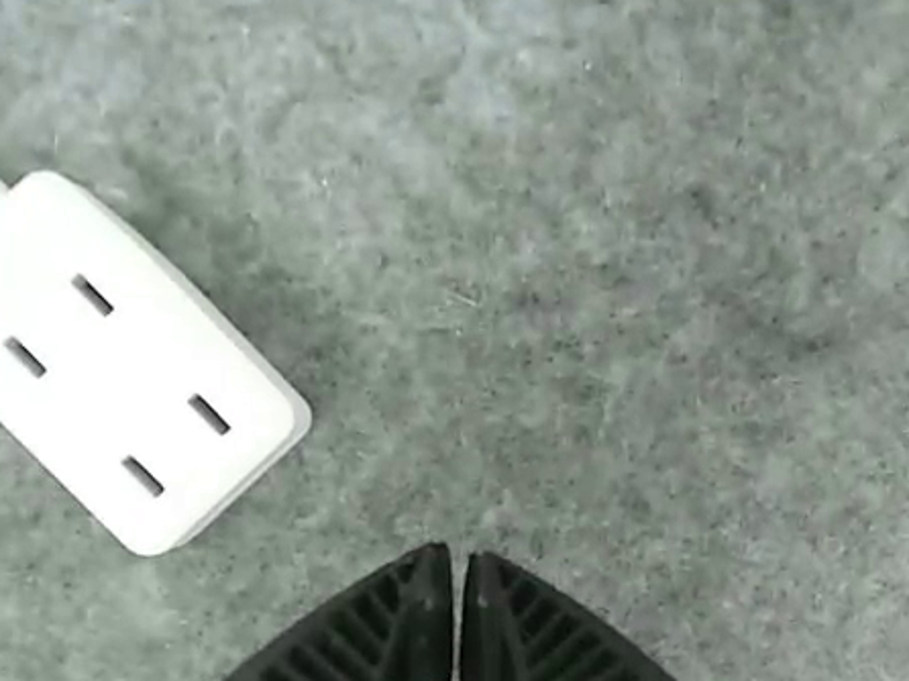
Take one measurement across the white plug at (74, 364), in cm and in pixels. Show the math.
Actual span ≈ 3.0 cm
Edge pixels: (10, 429), (172, 268)
Apparent span = √((172 − 10)² + (429 − 268)²) = 228 px
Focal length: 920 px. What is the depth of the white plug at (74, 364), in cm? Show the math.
Distance = focal length × actual span / apparent span = 920 × 3.0 / 228 = 12.1 cm
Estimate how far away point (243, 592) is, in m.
0.145
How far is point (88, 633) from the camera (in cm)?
14.3
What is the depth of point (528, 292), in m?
0.149
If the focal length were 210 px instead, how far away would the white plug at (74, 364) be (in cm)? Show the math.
Distance = focal length × actual span / apparent span = 210 × 3.0 / 228 = 2.8 cm
